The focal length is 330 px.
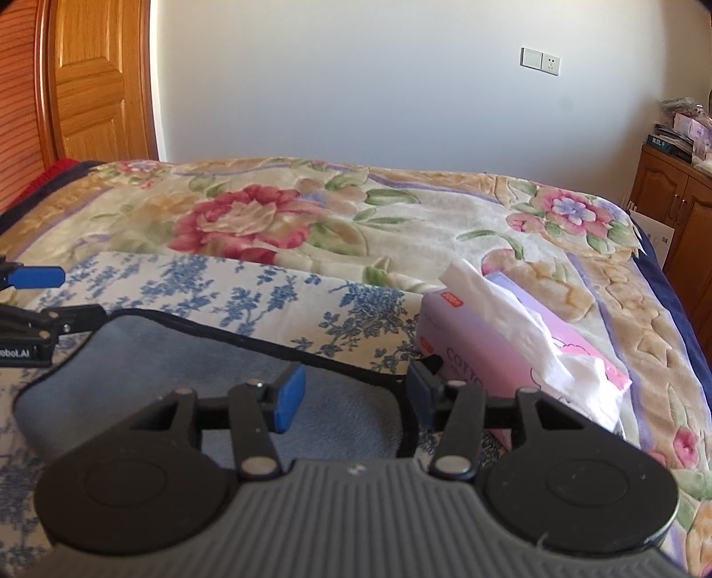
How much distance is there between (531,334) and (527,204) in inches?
20.29

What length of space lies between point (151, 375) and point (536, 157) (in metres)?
1.51

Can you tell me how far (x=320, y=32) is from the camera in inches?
43.31

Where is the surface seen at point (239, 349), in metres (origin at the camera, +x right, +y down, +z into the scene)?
(-0.096, 0.047, 0.252)

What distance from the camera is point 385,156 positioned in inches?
54.66

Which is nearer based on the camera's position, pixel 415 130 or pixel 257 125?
pixel 415 130

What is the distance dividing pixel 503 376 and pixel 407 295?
0.502 feet

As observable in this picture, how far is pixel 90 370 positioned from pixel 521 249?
563 mm

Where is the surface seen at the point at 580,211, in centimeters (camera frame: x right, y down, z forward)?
(47.0, -16.7, 56.4)

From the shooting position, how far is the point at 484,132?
121.4 centimetres

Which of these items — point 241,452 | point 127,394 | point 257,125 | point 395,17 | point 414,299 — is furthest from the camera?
point 257,125

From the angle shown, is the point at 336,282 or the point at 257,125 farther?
the point at 257,125

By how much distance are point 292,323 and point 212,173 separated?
589 millimetres

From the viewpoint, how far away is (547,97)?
1035 millimetres

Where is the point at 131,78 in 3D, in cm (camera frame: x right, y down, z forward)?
(-119.4, -112.6, 114.9)

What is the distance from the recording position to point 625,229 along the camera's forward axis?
51.8cm

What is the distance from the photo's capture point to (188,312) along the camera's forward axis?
29.8 cm

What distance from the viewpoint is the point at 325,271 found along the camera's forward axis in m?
0.37

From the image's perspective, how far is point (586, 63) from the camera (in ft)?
2.88

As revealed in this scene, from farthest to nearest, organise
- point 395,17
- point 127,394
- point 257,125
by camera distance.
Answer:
point 257,125 → point 395,17 → point 127,394

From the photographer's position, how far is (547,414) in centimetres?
7.6

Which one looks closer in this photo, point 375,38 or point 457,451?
point 457,451

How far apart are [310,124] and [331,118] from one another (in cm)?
10.7
